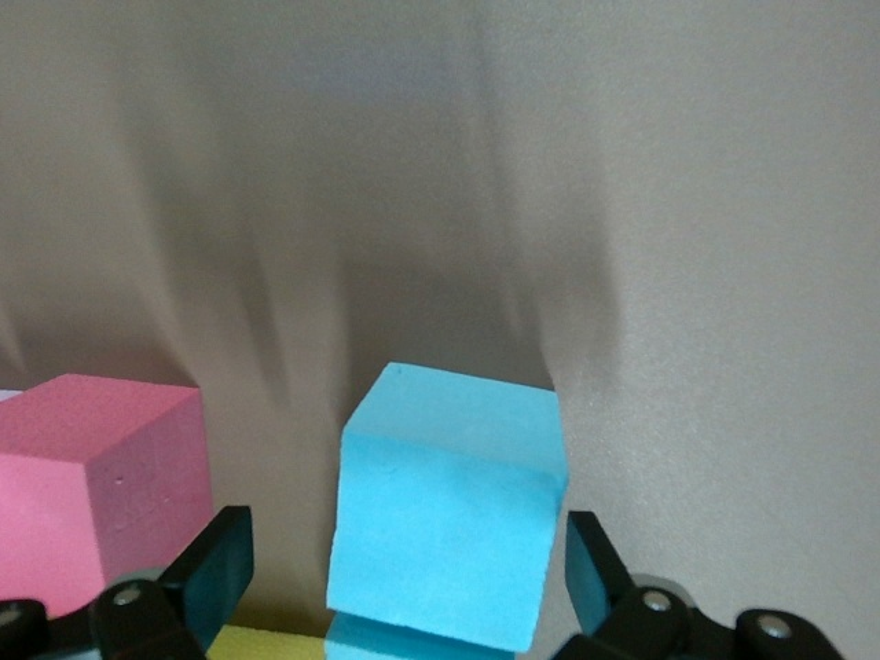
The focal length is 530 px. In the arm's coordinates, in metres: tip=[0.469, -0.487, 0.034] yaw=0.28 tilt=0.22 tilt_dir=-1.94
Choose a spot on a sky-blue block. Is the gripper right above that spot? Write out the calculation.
Sky-blue block: at (448, 514)
Going straight down, the gripper lands at: (410, 537)
Offset right in the picture ~ 0.016 m
Offset up in the picture ~ 0.022 m
Picture right, in the arm's axes = (cos(yaw), sin(yaw)) = (cos(0.28), sin(0.28)) = (0.961, 0.276)
Picture up, in the arm's axes = (-sin(yaw), cos(yaw)) = (-0.276, 0.961)
Move = offset right * picture right + offset up * picture up = 0.016 * (0.961, 0.276) + 0.022 * (-0.276, 0.961) = (0.009, 0.026) m
Goal = tip + move = (0.469, -0.487) + (0.009, 0.026) = (0.478, -0.461) m
Distance to move = sqrt(0.009**2 + 0.026**2) = 0.028 m
Lined up (within 0.02 m)? 0.028 >= 0.02, so no
